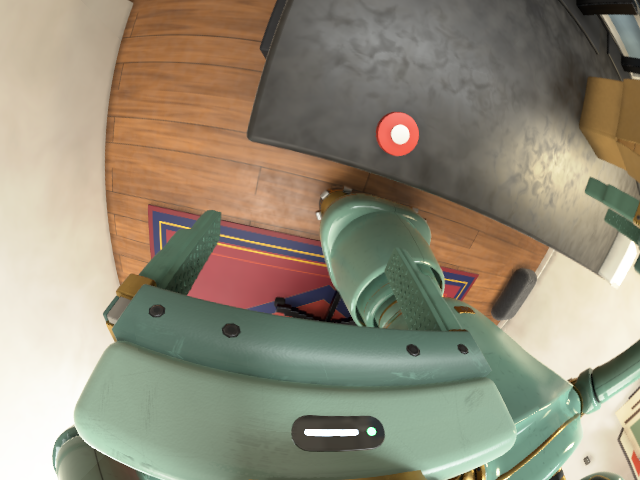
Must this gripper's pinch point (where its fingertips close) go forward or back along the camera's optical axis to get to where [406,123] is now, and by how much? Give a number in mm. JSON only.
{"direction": "forward", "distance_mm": 108}

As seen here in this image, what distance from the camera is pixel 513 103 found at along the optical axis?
25.2 cm

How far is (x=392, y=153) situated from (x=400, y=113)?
5.1 cm

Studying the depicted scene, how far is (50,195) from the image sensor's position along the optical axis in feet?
1.74

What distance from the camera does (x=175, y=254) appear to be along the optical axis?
92 mm

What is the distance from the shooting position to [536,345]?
1.34 metres

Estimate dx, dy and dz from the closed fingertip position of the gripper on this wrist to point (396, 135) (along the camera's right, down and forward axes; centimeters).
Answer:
(9.8, -12.6, 11.2)

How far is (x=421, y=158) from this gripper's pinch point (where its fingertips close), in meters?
0.23

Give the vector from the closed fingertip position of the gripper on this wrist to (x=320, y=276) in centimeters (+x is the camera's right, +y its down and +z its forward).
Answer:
(1.0, 18.8, 111.9)

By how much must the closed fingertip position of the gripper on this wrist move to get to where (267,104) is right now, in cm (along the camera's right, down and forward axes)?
(-5.2, -15.6, 9.3)

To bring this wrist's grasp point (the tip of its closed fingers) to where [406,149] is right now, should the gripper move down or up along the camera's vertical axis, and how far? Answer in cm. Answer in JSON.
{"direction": "up", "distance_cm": 11.4}

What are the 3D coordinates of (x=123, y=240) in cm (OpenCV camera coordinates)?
(-110.3, 0.3, 107.4)

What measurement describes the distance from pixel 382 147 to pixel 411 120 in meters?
0.05

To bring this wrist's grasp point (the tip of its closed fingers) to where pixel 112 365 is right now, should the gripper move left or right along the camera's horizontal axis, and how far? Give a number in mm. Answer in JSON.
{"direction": "left", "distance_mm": 36}

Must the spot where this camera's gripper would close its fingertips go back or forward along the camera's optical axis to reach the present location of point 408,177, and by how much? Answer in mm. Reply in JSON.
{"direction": "forward", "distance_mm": 150}

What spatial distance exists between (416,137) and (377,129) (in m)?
0.05

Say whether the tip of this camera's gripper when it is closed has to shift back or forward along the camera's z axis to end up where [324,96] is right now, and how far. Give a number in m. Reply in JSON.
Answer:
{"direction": "forward", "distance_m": 0.094}

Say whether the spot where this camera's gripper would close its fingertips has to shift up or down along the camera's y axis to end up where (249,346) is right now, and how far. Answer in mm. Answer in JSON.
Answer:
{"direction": "down", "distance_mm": 23}

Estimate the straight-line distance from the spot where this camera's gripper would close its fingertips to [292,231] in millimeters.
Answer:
1006

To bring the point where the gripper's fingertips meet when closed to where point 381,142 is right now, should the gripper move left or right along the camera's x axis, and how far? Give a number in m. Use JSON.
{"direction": "right", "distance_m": 0.081}
